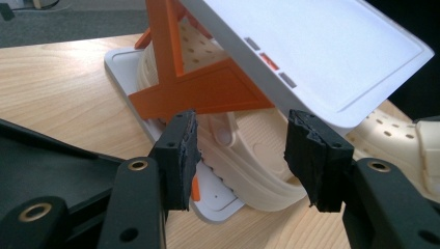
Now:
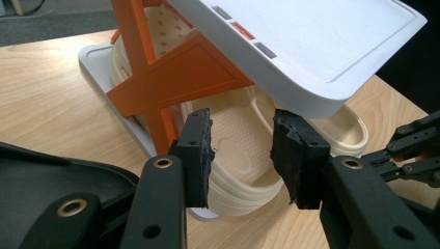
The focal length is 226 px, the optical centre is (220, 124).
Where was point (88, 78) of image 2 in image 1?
[112, 79]
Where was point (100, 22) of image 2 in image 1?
[113, 21]
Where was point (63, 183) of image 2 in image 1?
[90, 175]
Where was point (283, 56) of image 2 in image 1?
[302, 86]
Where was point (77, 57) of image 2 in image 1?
[103, 59]
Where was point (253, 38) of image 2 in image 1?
[278, 69]
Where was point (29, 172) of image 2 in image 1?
[61, 163]
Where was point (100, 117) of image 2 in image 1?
[121, 117]
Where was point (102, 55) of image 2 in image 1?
[126, 59]
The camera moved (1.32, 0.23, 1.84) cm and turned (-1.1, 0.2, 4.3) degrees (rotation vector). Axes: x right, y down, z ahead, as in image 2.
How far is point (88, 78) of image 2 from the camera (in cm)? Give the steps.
Match in image 1: (112, 79)
Lens distortion: small
Corrected for the turn = (112, 79) rotated by (1.1, -0.2, -4.3) degrees = (107, 83)
Shift in x = 107 − 88 = 19 px
Pixels from centre = 107 − 220 = -113 px
Depth = (focal length × move right − pixels from centre × move ahead) / shift = (226 × 1.32 − (-113) × 1.84) / 19 = (298.32 − (-207.92)) / 19 = 506.24 / 19 = 26.6 cm
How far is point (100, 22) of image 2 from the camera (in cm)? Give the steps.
Match in image 1: (113, 21)
Lens distortion: small
Corrected for the turn = (113, 21) rotated by (1.1, -0.2, -4.3) degrees = (103, 24)
Shift in x = 103 − 100 = 3 px, too small to triangulate
Estimated depth ≈ 131.9 cm
